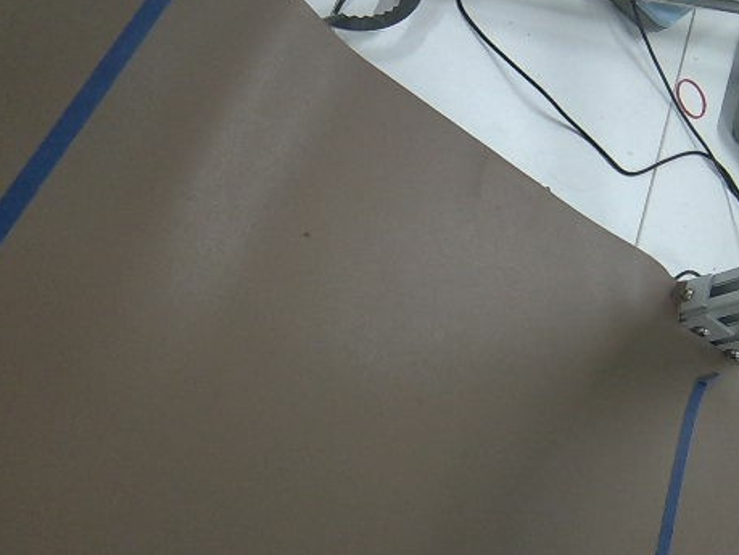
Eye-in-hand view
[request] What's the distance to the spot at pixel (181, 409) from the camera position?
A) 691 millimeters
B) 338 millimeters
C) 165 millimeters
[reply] B
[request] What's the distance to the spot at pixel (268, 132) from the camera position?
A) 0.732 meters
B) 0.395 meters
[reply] B
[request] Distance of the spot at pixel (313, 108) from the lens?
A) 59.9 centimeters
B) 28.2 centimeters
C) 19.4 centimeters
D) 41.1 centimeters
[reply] D
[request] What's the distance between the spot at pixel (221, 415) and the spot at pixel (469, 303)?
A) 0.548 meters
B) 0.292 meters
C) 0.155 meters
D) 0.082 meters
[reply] C
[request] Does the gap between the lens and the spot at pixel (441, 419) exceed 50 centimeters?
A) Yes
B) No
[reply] B
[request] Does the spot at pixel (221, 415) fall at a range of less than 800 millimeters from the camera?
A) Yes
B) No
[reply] A
